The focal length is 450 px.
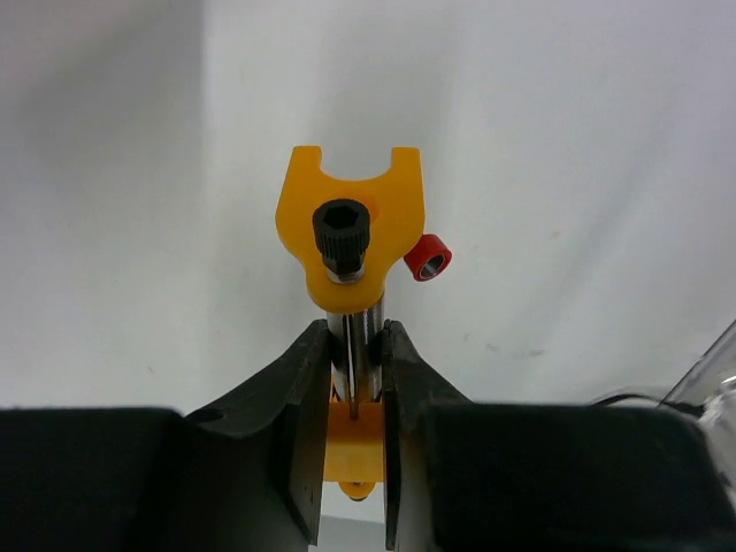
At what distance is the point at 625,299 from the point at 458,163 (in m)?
0.149

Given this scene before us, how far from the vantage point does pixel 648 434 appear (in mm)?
33

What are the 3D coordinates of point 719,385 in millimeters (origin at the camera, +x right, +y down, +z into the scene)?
(251, 80, 314)

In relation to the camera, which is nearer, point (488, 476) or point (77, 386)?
point (488, 476)

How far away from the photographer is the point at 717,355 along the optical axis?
309 mm

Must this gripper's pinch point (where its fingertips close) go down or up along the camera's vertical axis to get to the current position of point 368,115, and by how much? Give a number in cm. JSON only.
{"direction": "up", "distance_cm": 9.8}

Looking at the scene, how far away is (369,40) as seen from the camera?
21.1cm

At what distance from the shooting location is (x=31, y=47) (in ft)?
0.707

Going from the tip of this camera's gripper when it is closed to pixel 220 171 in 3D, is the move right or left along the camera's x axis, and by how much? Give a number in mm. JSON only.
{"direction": "left", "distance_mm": 77}

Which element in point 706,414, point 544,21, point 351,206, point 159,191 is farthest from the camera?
point 706,414

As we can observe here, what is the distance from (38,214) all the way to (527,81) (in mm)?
285

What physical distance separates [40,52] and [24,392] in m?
0.267

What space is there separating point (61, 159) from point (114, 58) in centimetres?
6.9

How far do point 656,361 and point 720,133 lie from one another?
16.4 cm

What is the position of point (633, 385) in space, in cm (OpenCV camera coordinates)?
(19.9, 8.4, 33.1)

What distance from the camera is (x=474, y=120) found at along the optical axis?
22.9 centimetres

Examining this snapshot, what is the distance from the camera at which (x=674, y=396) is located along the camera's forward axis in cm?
33.2

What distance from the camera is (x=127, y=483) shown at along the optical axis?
30 mm

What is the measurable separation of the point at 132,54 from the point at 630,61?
0.240 metres

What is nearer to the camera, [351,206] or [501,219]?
[351,206]

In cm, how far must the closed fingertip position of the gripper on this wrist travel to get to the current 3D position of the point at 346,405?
3.0

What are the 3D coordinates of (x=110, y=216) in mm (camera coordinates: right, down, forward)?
(-153, -34, 265)

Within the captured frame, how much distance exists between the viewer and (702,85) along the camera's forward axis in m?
0.218

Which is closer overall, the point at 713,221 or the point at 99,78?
the point at 99,78

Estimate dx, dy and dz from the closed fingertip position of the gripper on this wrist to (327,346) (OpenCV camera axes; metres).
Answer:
(-0.006, 0.003, -0.026)

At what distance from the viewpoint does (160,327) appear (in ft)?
1.020

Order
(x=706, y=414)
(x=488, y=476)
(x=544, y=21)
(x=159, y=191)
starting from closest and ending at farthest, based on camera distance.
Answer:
1. (x=488, y=476)
2. (x=544, y=21)
3. (x=159, y=191)
4. (x=706, y=414)
